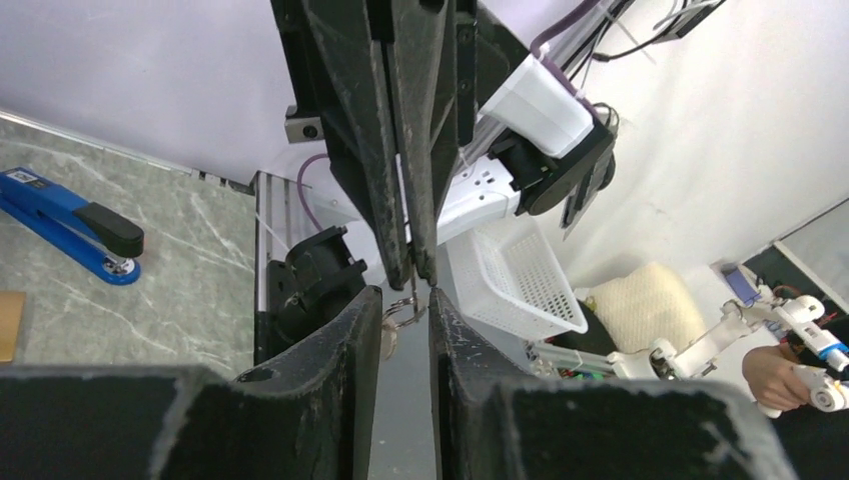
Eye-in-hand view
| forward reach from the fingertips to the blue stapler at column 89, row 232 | 18.6 cm. |
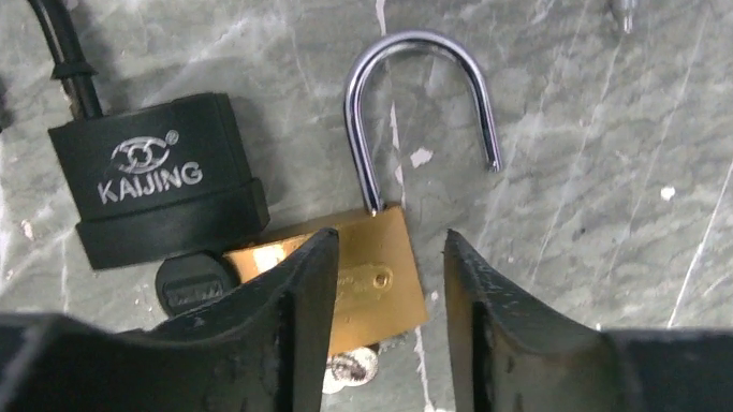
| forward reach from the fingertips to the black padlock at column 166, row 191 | 0.7 cm. |
